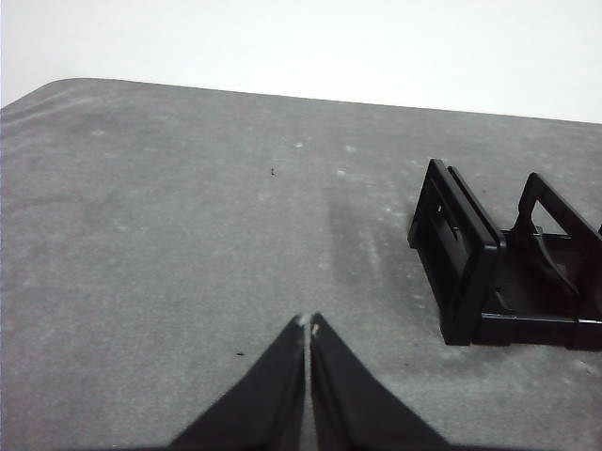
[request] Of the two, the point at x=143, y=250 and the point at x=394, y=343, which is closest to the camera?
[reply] the point at x=394, y=343
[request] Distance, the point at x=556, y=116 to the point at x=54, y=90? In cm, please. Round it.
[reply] 79 centimetres
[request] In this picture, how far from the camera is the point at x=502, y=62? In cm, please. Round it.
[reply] 68 centimetres
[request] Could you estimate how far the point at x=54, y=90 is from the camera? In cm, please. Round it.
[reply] 62 centimetres
